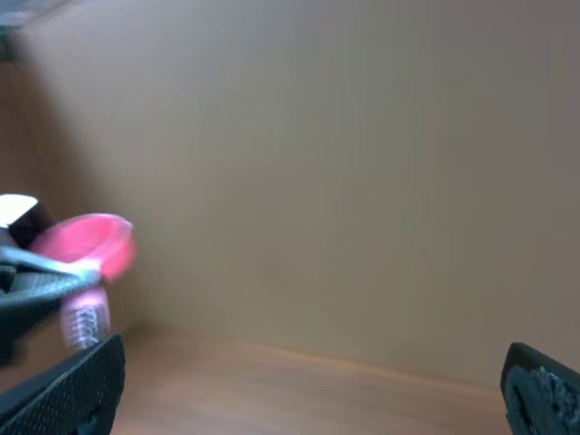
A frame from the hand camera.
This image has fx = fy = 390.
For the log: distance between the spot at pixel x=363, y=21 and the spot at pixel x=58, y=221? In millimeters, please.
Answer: about 817 millimeters
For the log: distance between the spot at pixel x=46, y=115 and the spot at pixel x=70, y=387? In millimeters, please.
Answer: about 1043 millimeters
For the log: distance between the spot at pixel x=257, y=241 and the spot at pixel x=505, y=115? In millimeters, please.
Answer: about 462 millimeters
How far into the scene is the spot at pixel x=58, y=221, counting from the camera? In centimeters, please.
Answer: about 94.1 centimeters
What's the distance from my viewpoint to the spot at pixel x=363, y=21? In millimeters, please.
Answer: about 488 millimeters
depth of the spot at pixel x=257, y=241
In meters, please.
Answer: about 0.741 meters
